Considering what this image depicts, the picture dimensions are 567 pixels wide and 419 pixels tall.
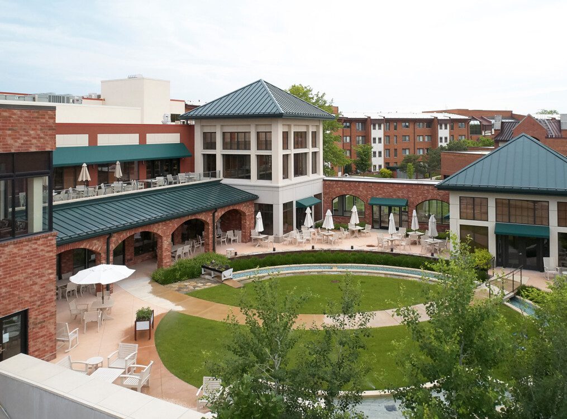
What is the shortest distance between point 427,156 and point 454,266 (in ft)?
243

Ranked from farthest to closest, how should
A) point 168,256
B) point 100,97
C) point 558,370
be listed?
1. point 100,97
2. point 168,256
3. point 558,370

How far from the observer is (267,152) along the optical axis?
34.2 meters

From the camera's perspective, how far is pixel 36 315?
49.6 ft

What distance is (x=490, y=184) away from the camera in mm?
27656

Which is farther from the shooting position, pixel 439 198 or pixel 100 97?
pixel 100 97

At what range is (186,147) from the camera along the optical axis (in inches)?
1444

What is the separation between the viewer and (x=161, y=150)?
33844mm

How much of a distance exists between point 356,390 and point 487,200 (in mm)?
22888

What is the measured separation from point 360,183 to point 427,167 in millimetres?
44338

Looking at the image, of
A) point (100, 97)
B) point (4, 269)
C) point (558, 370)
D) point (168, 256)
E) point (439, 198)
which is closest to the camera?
point (558, 370)

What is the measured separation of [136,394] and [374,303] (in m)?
13.1

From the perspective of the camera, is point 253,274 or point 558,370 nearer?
point 558,370

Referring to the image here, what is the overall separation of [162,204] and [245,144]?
31.6ft

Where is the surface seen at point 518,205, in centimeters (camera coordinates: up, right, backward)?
(24, 1346, -2744)

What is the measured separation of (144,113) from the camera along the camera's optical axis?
130 feet

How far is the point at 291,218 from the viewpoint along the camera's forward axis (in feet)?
119

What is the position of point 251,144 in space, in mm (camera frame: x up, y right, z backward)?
(4667, -2343, -34688)

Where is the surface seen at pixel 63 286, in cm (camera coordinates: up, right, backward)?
(-362, -1038, -2261)

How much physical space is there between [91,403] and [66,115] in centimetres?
2425

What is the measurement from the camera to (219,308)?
21.0m

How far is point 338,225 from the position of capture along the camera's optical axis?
37.2m

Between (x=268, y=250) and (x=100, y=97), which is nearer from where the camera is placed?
(x=268, y=250)
